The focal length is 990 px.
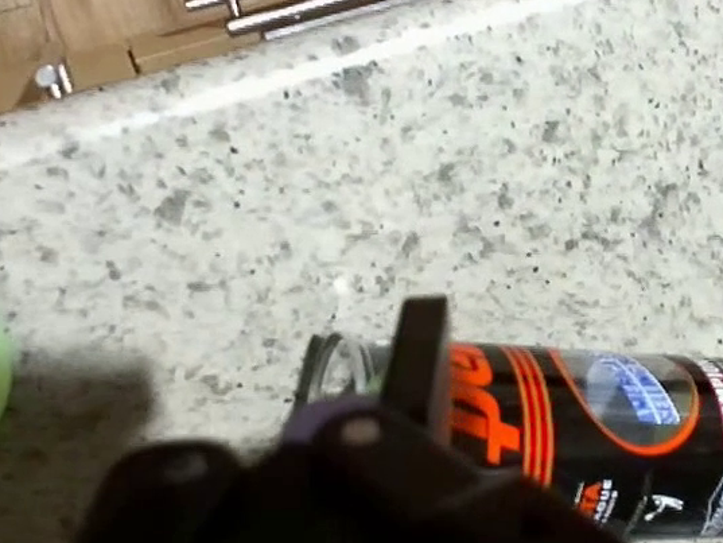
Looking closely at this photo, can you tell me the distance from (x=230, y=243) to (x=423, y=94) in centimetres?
9.1

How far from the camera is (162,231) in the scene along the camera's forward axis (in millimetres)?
369

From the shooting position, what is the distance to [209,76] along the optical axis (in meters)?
0.360

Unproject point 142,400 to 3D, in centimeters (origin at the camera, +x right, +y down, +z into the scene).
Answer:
(-7.8, 4.7, 38.4)

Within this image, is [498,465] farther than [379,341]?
No

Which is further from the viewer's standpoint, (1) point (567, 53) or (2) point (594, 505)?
(1) point (567, 53)

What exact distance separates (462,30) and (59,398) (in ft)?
0.650

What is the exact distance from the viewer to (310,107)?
36.9 centimetres

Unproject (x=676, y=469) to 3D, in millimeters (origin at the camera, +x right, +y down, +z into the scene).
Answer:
(118, 75, 361)

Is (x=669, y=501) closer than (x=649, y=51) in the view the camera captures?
Yes

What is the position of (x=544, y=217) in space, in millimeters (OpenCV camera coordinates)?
(76, -22, 404)

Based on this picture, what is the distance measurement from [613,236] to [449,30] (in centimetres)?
11.5

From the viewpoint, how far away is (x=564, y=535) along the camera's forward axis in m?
0.090

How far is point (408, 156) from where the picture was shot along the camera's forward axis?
0.383 meters

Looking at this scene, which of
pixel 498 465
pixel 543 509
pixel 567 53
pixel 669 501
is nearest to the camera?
pixel 543 509

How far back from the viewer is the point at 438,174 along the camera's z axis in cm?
38.8

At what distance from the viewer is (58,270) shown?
0.365m

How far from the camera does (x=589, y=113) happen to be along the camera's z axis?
39.6cm

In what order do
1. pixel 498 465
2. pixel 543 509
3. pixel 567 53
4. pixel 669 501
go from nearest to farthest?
pixel 543 509 < pixel 498 465 < pixel 669 501 < pixel 567 53

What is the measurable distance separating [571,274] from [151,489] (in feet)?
1.067

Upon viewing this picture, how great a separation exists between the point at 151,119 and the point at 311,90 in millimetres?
56

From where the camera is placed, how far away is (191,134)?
0.362 meters

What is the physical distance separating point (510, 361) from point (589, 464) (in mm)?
46
